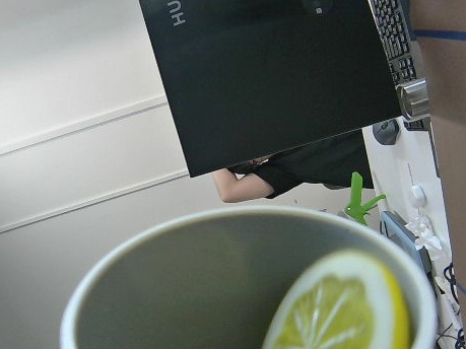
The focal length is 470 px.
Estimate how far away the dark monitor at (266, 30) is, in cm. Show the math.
Actual span ≈ 31.1 cm
Endpoints: (157, 62), (366, 1)
Apparent span = sqrt((366 - 157)^2 + (62 - 1)^2) = 218 px
Depth = focal length * actual span / apparent span = 470 * 31.1 / 218 = 67.1 cm
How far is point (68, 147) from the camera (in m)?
2.635
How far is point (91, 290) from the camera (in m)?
0.115
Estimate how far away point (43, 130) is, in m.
2.599
